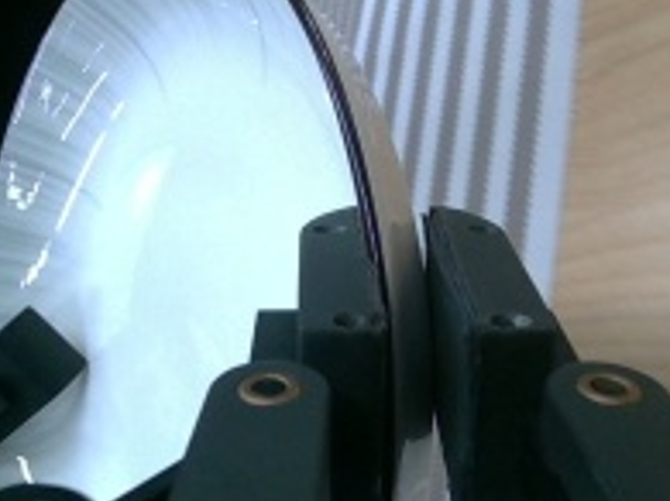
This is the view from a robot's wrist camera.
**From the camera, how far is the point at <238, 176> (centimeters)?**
17.1

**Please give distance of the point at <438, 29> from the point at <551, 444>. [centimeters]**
29.4

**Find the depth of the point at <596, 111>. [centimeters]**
24.8

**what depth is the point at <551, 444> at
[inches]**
2.7

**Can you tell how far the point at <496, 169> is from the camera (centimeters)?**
28.2

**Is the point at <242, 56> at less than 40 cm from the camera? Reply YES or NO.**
YES.

